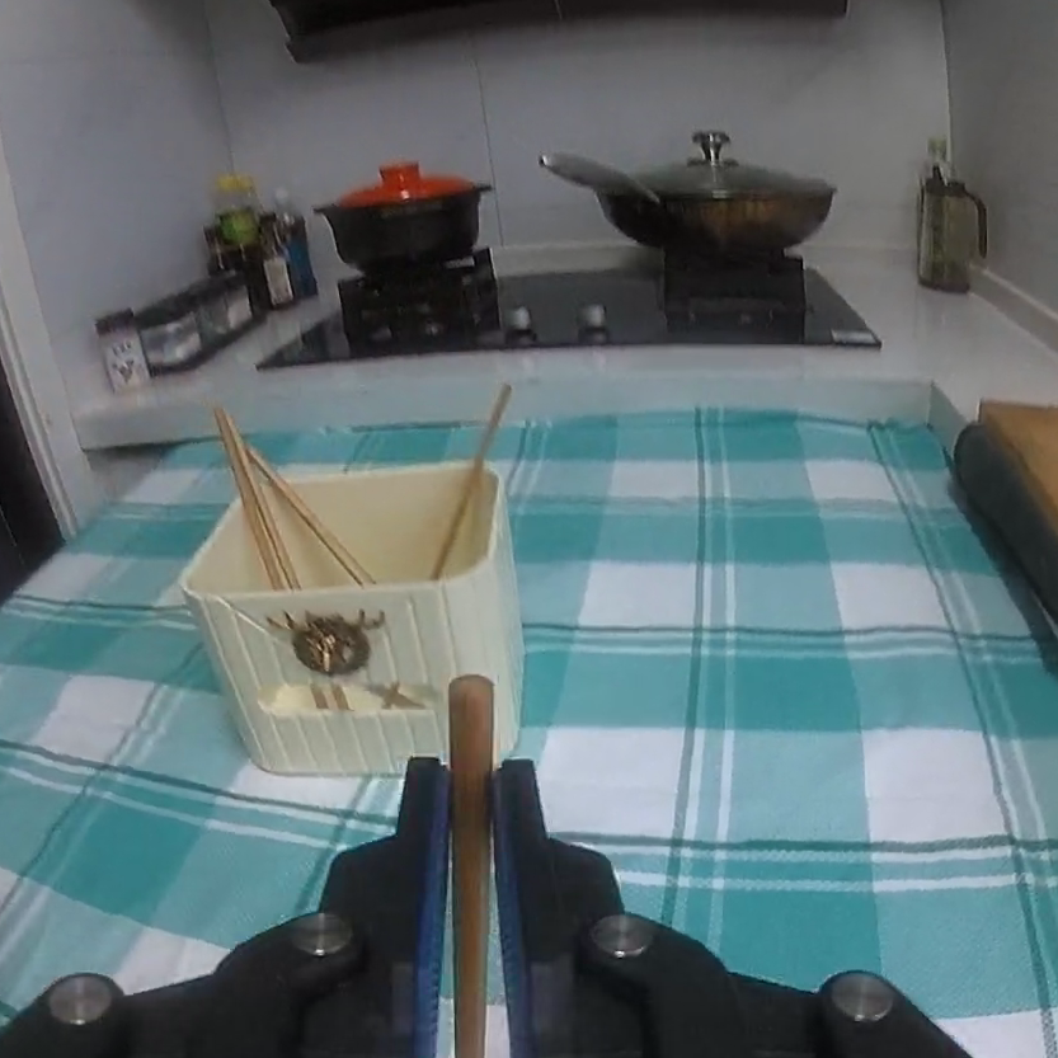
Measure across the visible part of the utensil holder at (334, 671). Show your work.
True span ≈ 17.5 cm
Opposite edges: (336, 475), (367, 772)
Apparent span = √((367 - 336)² + (772 - 475)²) = 299 px
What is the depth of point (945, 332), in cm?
78.4
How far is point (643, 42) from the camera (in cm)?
99.9
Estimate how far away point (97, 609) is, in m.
0.612
